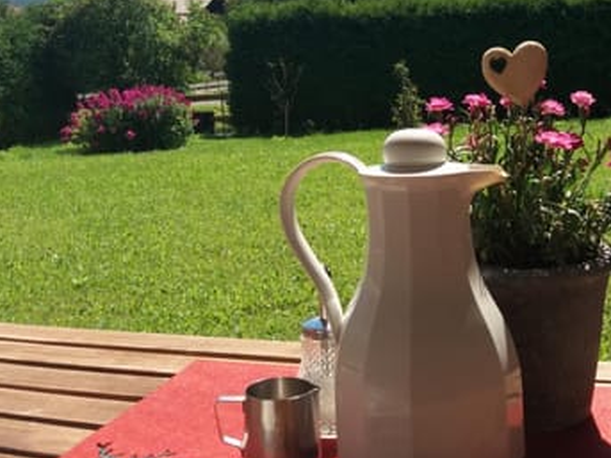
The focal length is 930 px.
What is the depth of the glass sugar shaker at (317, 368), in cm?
131.2
